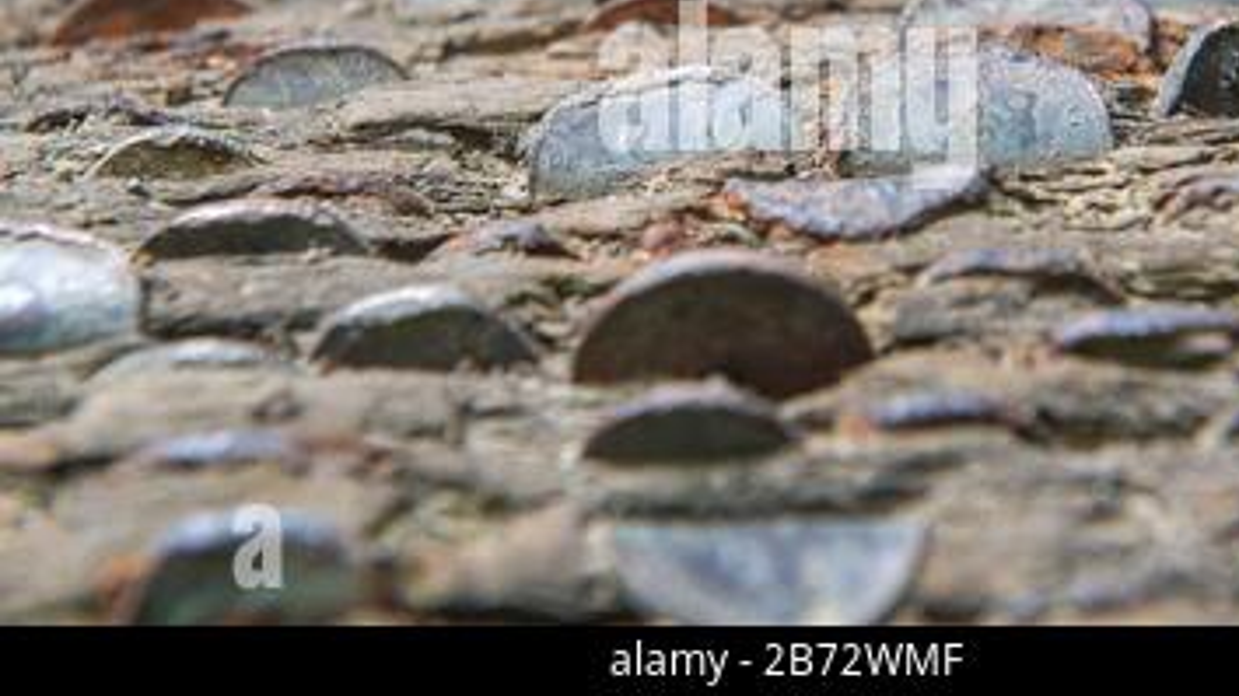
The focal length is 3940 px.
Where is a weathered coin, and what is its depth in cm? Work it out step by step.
Pixel: (768, 571)
Edges: (617, 571), (918, 564)
Span in pixels = sqrt((918 - 617)**2 + (571 - 564)**2) = 301 px
Actual span ~ 2.3 cm
Distance from the camera = focal length * actual span / span in pixels = 3940 * 2.3 / 301 = 30.1 cm
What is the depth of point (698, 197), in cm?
37.0
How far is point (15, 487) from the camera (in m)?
0.316
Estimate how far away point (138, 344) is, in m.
0.338
